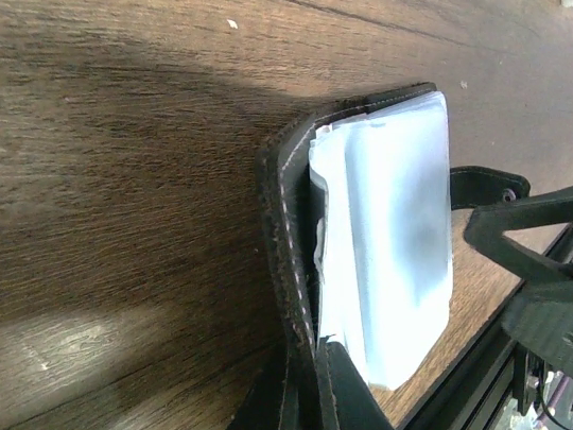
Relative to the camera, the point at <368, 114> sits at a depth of 13.4 cm.
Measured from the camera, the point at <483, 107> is 23.4 cm away.
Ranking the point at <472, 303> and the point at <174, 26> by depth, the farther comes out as the point at <472, 303>.
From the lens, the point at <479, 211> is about 15.8 cm away.
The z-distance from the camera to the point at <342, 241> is 12.0 cm.
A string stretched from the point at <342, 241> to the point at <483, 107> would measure 16.6 cm.
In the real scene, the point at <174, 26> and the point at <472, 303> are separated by 23.8 cm, point to point.
